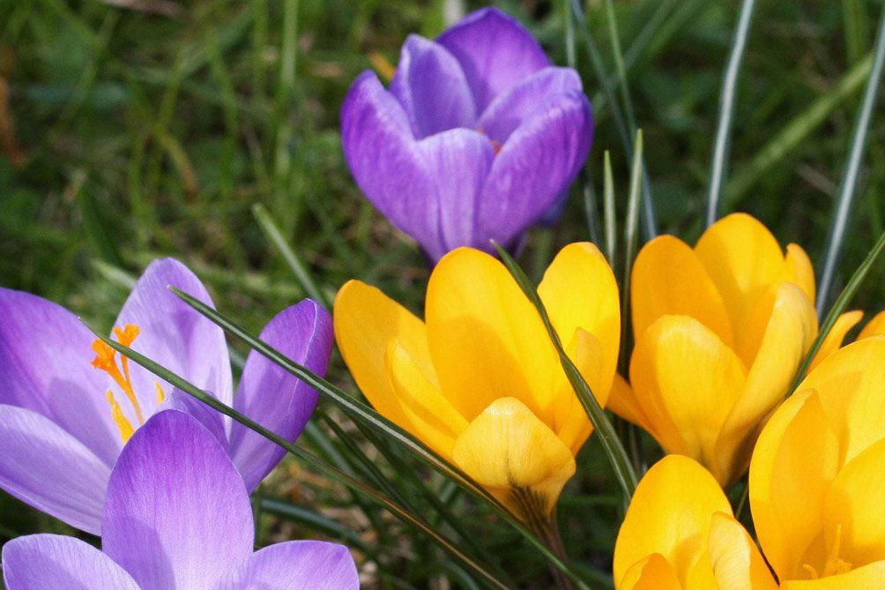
Distance from the yellow petal at (766, 377) to the crocus bud at (469, 135)? No need to be exact. Reply in plain English. Answer: Straight-line distance, the crocus bud at (469, 135) to the yellow petal at (766, 377): 7cm.
camera to the yellow crocus flower at (867, 511) distance pls
No need to be exact. Answer in a sentence. Answer: The distance from the camera to the yellow crocus flower at (867, 511) comes out to 29cm.
the depth at the crocus bud? No need to be exact. Answer in a sentence. Answer: The crocus bud appears at a camera distance of 34cm.
Say how far the yellow crocus flower at (867, 511) is from the spot at (548, 320). No need to be exact. Answer in a sentence. Answer: A straight line from the yellow crocus flower at (867, 511) to the spot at (548, 320) would be 5cm long.
depth of the yellow petal at (766, 377)
No need to be exact. Answer in a sentence. Answer: From the viewpoint of this photo, the yellow petal at (766, 377) is 30cm away.
Tell me the distance from the viewpoint to the spot at (665, 555). No need to be exact. Answer in a sentence. Answer: The distance from the camera to the spot at (665, 555) comes out to 30cm.
